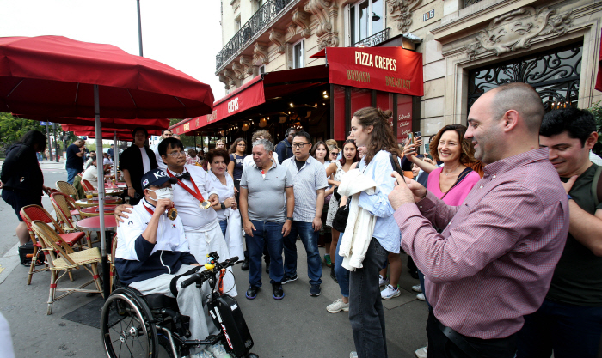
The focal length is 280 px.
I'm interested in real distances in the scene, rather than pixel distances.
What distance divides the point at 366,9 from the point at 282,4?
14.7ft

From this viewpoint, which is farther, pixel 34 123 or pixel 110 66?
pixel 34 123

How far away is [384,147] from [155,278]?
7.28ft

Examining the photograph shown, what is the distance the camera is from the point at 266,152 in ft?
11.4

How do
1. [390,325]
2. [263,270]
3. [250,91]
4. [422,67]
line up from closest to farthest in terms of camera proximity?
[390,325], [263,270], [250,91], [422,67]

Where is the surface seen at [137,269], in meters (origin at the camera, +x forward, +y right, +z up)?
(2.40, -1.41, -0.77)

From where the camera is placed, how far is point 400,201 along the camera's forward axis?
1316 millimetres

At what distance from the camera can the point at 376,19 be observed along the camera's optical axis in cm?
878

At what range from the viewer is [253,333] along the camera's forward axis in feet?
9.55

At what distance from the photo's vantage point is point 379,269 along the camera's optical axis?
2.14 metres

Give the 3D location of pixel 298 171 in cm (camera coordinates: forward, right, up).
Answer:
(390, -3, 11)

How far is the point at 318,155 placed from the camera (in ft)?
16.2

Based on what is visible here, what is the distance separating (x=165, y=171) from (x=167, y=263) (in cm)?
90

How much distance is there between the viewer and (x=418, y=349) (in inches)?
101

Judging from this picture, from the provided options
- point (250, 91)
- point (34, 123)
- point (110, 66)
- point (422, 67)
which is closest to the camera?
point (110, 66)

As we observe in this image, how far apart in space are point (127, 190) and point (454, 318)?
200 inches

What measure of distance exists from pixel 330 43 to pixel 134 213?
9.44 m

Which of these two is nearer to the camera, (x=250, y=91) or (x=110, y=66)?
(x=110, y=66)

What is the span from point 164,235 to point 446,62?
738cm

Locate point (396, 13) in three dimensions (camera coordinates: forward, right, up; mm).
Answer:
(7926, 2716, 4701)

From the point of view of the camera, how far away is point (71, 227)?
15.5ft

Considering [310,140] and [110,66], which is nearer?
[110,66]

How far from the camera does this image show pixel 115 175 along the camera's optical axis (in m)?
9.02
